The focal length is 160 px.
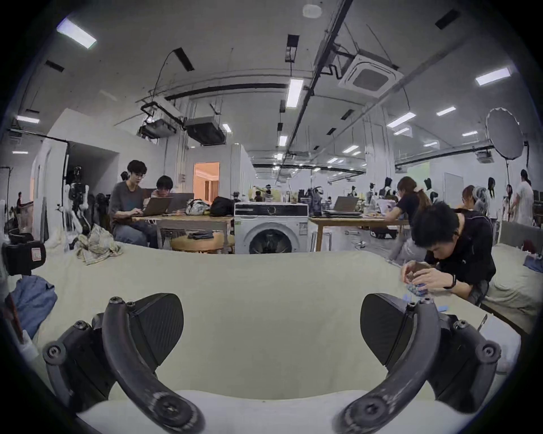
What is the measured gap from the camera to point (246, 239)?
125.4 cm

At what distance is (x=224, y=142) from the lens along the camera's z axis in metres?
5.945

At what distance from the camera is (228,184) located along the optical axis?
19.511ft

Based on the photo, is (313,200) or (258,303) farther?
(313,200)

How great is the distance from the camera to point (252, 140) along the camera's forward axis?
7353 millimetres

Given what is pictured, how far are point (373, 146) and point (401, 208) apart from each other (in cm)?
573.4

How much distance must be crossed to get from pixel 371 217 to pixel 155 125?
6143mm

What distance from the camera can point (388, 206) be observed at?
1.507 metres

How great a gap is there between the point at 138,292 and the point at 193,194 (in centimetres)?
136.8

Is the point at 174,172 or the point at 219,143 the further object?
the point at 219,143

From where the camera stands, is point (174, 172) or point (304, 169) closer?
point (174, 172)

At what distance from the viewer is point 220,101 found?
5104mm

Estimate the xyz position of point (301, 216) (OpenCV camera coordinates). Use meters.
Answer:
(0.234, -0.003, 1.241)

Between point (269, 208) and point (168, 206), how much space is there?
40.19 inches

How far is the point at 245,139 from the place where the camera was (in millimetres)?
7307

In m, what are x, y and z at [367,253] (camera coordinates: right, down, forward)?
(0.599, 0.224, 0.869)

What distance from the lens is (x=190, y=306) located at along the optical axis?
14.78 inches

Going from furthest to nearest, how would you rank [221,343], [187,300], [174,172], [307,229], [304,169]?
[304,169]
[174,172]
[307,229]
[187,300]
[221,343]

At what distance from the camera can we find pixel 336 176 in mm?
7537

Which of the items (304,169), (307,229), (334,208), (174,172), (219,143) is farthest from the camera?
(304,169)

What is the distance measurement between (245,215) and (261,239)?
0.234 meters

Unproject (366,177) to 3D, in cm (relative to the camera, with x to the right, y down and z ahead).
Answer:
(388.6, -163.9, 568.2)

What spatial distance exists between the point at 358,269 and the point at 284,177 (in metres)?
7.603
